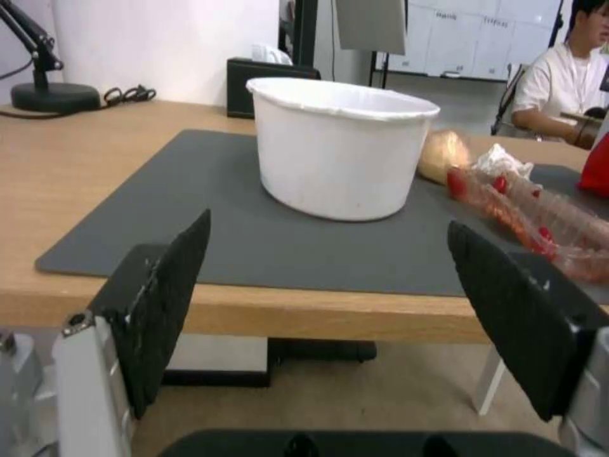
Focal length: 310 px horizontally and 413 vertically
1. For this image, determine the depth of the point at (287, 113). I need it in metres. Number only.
0.301
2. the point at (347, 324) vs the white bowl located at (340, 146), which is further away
white bowl located at (340, 146)
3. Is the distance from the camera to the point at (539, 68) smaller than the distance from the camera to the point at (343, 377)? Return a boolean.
False
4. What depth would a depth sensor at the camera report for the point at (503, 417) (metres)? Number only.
1.174
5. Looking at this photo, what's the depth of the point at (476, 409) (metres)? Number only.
1.193
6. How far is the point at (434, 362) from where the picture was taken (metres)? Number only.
1.355
